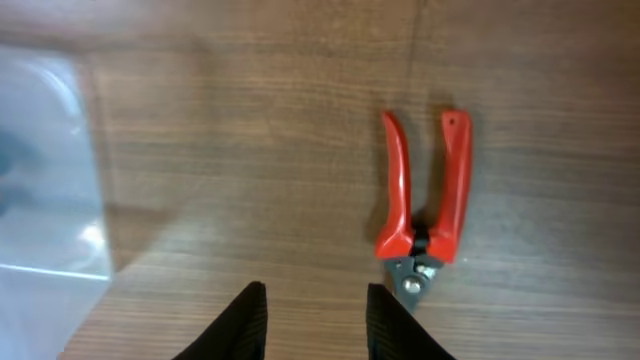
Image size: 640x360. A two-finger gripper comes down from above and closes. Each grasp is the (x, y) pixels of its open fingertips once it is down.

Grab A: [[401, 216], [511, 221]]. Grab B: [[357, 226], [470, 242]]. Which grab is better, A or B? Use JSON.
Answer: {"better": "B", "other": "finger_hits_object"}

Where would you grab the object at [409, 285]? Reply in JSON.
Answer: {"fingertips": [[363, 214], [473, 218]]}

